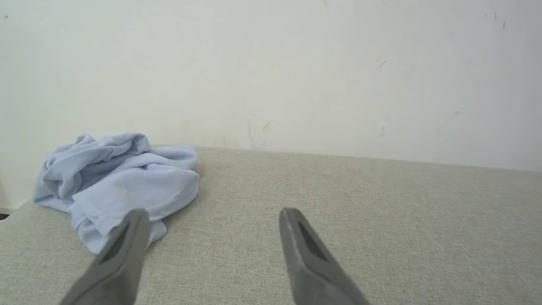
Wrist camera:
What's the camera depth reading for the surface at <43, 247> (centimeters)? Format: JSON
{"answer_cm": 30.9}
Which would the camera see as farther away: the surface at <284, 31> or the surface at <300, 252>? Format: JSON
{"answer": "surface at <284, 31>"}
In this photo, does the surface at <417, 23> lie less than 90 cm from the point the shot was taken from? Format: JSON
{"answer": true}
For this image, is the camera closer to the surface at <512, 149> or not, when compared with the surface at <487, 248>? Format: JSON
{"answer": false}
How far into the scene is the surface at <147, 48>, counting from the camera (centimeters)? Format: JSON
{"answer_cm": 66.3}
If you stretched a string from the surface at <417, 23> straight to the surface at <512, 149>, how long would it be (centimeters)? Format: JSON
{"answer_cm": 31.4}
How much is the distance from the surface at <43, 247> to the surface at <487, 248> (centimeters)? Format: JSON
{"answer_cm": 45.3}
